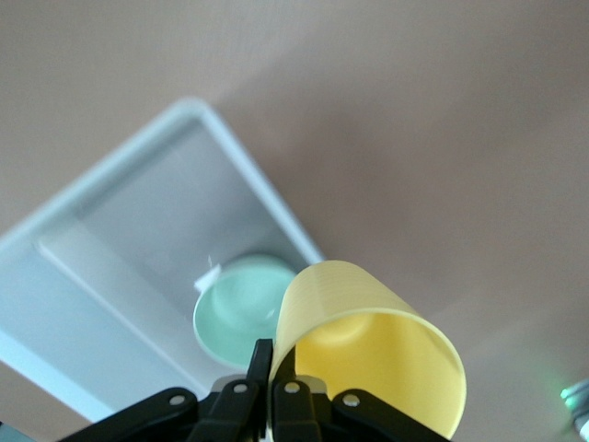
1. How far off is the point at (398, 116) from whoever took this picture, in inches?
~13.1in
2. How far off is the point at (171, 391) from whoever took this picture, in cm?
~11.1cm
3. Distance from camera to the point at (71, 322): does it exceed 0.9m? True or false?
False
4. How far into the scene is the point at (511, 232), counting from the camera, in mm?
~398mm
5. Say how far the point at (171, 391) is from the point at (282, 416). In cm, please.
~3.8cm
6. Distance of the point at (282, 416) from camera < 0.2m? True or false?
True
